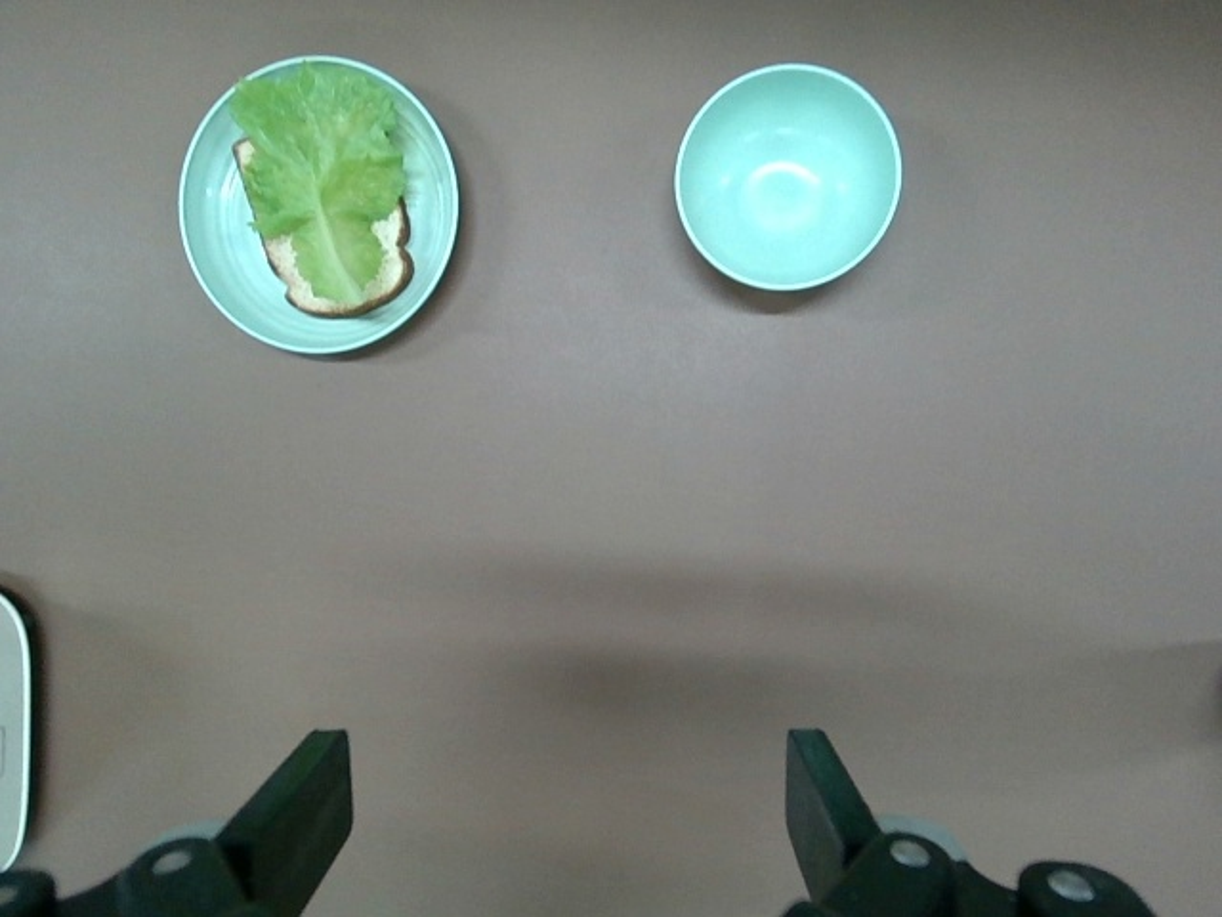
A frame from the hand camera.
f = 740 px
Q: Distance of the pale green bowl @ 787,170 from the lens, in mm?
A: 486
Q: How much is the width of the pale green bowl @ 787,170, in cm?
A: 13.6
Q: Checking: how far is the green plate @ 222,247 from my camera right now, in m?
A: 0.519
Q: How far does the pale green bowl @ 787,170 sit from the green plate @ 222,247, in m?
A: 0.395
